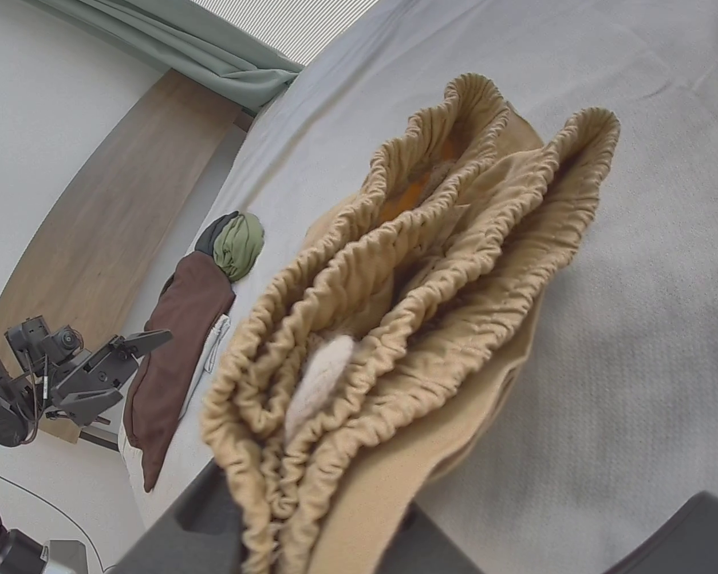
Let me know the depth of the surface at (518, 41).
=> The surface at (518, 41) has a depth from the camera of 21.4cm.
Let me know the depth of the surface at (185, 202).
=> The surface at (185, 202) has a depth from the camera of 92.2cm.
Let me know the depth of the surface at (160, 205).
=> The surface at (160, 205) has a depth from the camera of 85.1cm.
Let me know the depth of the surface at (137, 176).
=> The surface at (137, 176) has a depth from the camera of 80.2cm.
